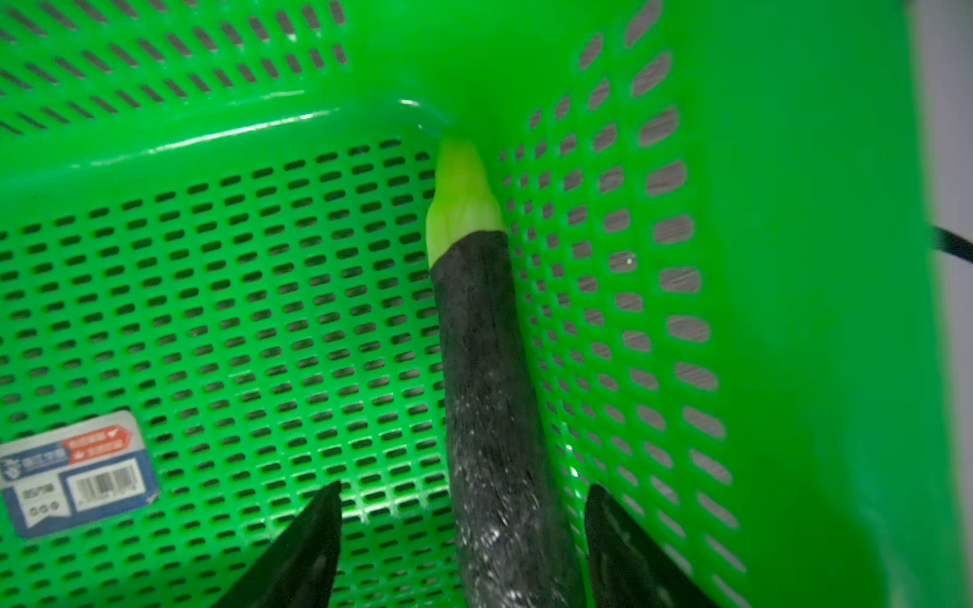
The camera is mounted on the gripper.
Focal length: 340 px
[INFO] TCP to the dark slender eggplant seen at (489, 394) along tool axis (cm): 1.9
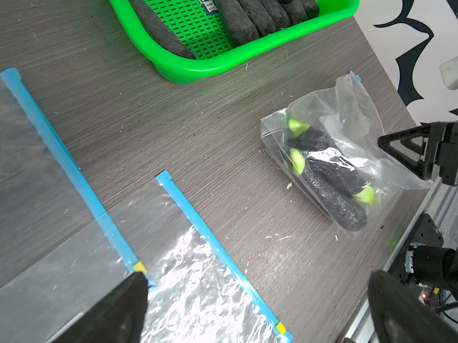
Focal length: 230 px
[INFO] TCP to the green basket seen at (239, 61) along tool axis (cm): 20.6
